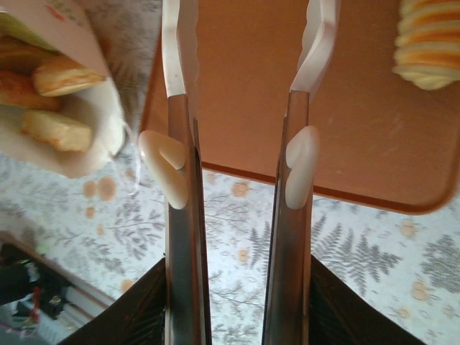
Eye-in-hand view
If one arm comes in from the left edge of the photo and another from the right, which arm is nearer to the brown board @ (390, 133), left or right?
Answer:
right
Would taping a card over the right half of the image leave the brown board @ (390, 133) mostly uncovered?
Answer:
no
